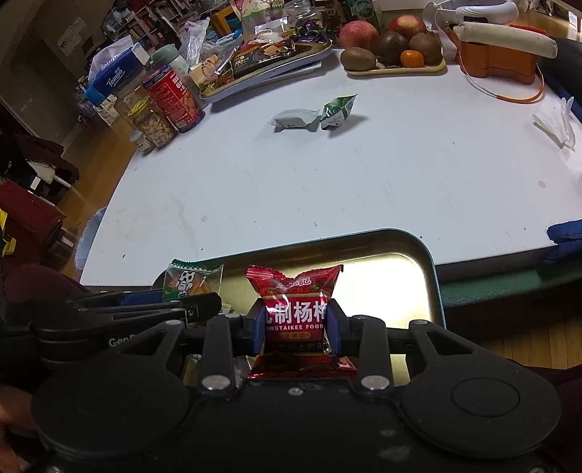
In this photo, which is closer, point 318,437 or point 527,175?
point 318,437

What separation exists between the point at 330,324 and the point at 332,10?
61.0cm

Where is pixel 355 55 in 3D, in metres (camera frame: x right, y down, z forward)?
(0.099, -0.312, 0.383)

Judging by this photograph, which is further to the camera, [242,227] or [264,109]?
[264,109]

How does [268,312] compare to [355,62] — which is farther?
[355,62]

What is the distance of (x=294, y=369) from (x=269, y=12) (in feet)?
2.680

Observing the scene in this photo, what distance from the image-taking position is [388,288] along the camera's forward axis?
0.224 m

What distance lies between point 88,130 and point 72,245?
2.677 metres

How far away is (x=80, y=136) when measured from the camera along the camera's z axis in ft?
9.510

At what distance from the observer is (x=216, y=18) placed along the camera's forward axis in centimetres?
137.9

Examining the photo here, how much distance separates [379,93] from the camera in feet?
1.241

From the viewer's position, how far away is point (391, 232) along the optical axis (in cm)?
21.5

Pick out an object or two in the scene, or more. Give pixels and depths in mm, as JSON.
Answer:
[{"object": "red snack bag", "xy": [295, 313], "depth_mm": 128}]

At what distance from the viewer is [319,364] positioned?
12.1 cm

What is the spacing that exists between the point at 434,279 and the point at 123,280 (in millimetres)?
441

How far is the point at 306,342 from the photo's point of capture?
4.94 inches

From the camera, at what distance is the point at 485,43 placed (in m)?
0.265

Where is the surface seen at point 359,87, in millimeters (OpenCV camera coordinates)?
(106, -257, 404)
